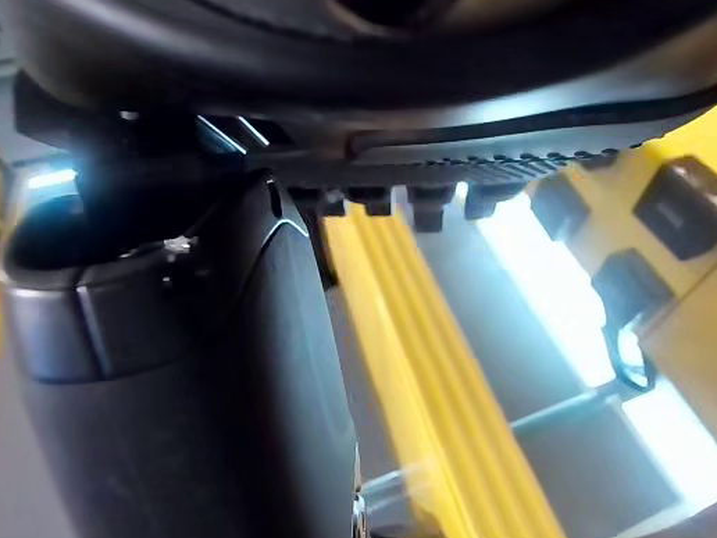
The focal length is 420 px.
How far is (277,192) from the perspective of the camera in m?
0.070

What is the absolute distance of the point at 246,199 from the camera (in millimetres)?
60

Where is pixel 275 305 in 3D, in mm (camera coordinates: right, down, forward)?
(-13, 5, 64)

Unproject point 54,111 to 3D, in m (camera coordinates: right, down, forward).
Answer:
(-0.044, -0.023, 0.060)

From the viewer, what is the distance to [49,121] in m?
0.061

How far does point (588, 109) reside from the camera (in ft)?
0.192

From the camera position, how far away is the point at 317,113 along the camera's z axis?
55 mm

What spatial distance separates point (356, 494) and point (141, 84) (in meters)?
0.097

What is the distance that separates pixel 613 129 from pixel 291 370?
0.202 feet

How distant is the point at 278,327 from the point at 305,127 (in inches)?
1.18

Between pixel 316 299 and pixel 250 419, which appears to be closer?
pixel 250 419

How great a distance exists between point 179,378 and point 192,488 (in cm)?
1.7

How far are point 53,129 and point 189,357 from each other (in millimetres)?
40

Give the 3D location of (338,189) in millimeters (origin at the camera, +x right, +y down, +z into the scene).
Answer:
(-4, -16, 84)

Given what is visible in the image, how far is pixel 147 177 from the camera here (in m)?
0.059

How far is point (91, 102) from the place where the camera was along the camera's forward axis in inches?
2.27

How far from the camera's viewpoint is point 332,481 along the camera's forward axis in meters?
0.082

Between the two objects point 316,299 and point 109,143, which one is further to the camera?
point 316,299

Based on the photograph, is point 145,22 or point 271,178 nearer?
point 145,22

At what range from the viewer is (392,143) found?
0.206 feet
